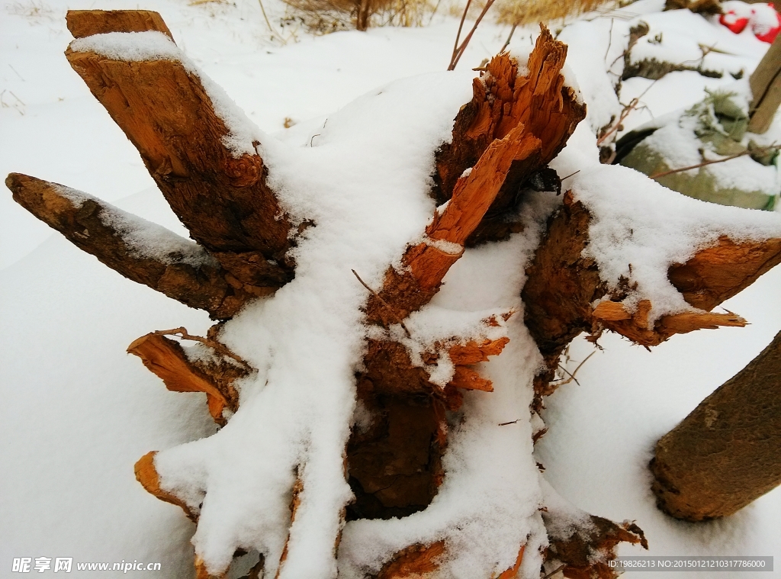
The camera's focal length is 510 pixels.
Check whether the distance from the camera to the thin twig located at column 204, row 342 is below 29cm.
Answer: no
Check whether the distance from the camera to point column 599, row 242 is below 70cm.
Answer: yes
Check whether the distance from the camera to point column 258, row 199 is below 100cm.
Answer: yes
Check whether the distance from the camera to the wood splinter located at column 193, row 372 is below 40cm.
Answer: no
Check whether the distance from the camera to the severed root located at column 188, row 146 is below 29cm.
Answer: no
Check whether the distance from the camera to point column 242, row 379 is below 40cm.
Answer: no
